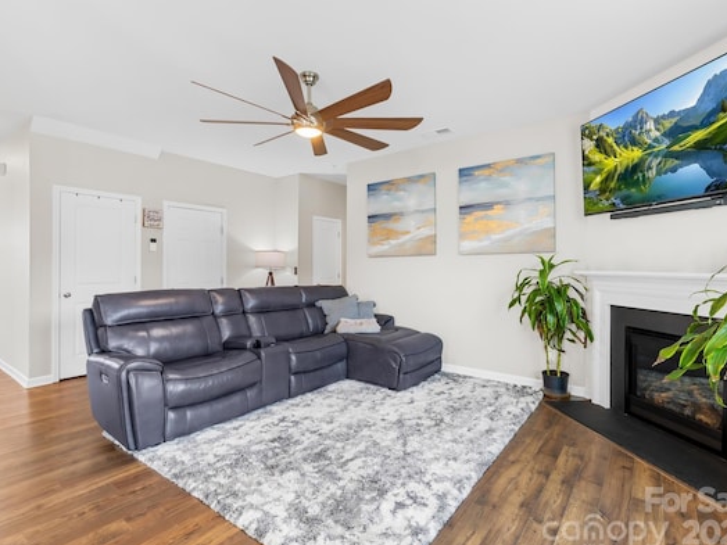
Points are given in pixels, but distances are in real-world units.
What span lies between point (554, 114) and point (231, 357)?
360 centimetres

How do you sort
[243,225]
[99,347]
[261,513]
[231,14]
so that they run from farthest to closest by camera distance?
[243,225] > [99,347] > [231,14] > [261,513]

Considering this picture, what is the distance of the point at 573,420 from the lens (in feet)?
10.0

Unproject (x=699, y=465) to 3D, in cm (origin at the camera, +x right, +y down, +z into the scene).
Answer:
(194, 112, 235)

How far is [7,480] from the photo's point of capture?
2.03 m

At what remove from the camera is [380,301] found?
5037 millimetres

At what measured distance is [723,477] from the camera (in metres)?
2.22

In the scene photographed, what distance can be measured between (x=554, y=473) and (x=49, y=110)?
4.92 m

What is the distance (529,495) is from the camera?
80.3 inches

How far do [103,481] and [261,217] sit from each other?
4408 millimetres

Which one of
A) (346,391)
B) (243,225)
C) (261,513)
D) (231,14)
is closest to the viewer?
(261,513)

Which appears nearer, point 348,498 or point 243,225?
point 348,498

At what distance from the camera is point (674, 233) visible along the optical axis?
294 centimetres

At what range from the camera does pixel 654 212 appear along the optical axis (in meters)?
2.98

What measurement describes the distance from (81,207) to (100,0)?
8.78 feet

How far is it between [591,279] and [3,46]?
471cm

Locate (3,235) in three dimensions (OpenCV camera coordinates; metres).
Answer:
(-4.14, -0.43, 4.25)

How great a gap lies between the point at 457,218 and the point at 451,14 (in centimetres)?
236

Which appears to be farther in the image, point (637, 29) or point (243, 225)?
point (243, 225)

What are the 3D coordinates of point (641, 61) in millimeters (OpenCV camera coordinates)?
(1934, -1472, 2820)

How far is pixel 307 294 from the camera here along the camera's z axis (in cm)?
444

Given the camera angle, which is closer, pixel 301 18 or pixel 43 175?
pixel 301 18

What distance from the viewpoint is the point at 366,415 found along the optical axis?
304 cm
